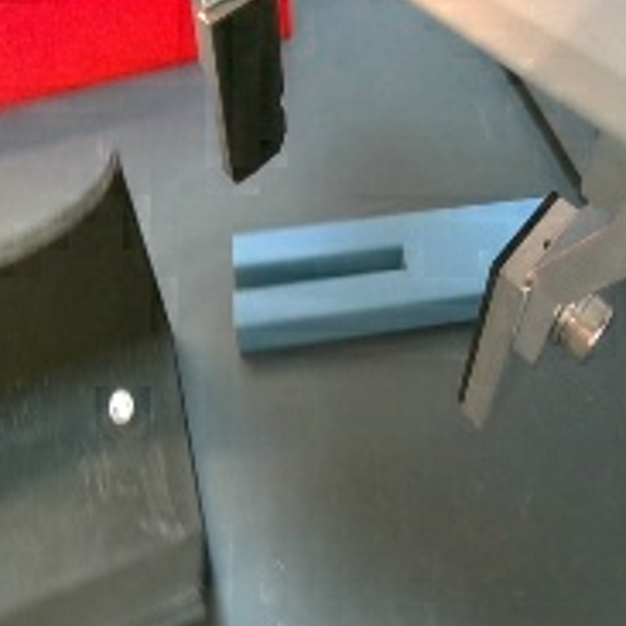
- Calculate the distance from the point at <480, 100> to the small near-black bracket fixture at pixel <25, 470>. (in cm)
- 26.7 cm or so.
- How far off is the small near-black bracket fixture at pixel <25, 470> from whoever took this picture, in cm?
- Approximately 20.3 cm.
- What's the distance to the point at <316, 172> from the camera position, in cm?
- Close to 28.3 cm.
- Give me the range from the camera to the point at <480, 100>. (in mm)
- It's roughly 307 mm from the lens.
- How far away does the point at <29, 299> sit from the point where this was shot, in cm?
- Close to 19.7 cm.
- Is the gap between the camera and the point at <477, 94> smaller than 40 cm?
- yes
